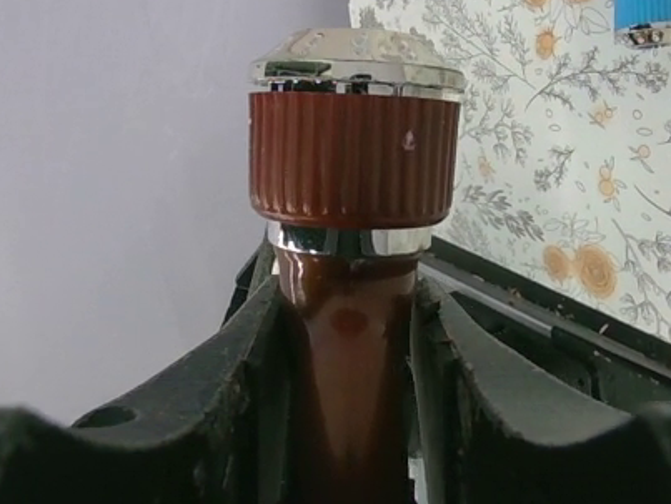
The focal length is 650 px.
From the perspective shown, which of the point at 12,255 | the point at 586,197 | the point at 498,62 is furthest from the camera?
the point at 12,255

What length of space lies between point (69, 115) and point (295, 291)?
634 millimetres

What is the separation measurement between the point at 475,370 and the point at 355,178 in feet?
0.126

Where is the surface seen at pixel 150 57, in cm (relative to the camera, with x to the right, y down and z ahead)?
(-19.7, -20.8, 69.4)

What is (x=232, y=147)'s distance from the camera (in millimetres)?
751

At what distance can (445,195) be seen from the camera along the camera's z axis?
0.120m

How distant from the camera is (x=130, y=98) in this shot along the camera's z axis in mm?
696

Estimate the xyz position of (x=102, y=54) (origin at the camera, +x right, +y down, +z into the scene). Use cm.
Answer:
(-24.2, -20.6, 67.4)

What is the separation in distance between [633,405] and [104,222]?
1.804ft

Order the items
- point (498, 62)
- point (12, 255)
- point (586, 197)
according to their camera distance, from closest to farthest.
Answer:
point (586, 197) → point (498, 62) → point (12, 255)

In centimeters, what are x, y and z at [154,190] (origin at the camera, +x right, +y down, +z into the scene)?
(-20.1, -6.9, 73.1)

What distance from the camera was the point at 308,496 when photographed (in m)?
0.121

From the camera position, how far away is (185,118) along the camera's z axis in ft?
2.374

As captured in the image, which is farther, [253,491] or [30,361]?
[30,361]

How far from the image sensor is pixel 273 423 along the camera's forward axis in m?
0.127

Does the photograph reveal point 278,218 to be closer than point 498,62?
Yes

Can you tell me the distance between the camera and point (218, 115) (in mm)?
736

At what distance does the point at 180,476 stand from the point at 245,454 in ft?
0.115

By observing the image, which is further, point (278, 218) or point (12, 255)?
point (12, 255)

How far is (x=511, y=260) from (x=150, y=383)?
0.486 metres

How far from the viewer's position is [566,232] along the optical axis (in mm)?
470

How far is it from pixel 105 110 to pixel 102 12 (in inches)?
3.93

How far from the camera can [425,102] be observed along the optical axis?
110 mm
